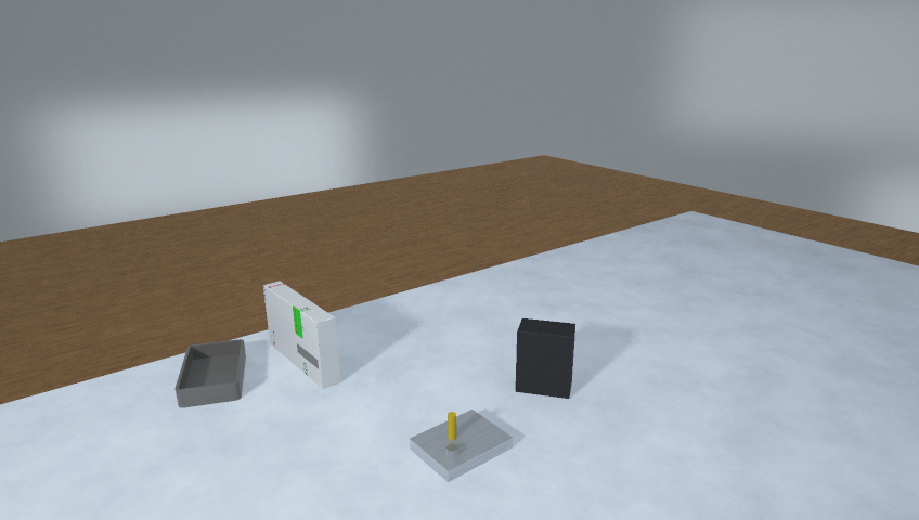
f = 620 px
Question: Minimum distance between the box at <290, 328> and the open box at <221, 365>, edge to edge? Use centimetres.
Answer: 3.1 centimetres.

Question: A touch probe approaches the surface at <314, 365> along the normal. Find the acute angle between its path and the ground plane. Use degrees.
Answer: 0°.

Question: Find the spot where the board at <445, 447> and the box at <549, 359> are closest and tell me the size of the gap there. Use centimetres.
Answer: 6.1 centimetres.

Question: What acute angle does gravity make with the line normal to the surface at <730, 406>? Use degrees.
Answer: 0°.

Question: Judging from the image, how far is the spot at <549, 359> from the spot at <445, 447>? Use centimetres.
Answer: 13.6 centimetres.

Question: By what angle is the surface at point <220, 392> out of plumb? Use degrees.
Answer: 0°.

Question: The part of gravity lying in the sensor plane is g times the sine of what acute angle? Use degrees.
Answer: 70°.

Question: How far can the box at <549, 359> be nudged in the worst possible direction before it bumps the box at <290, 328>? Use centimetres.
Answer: 17.3 centimetres.

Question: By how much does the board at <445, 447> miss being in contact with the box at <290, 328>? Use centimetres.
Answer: 13.0 centimetres.

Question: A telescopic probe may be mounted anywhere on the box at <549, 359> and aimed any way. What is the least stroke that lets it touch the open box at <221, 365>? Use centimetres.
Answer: 26.3 centimetres.

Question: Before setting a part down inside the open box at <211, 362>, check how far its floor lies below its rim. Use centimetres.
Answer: 1.6 centimetres.

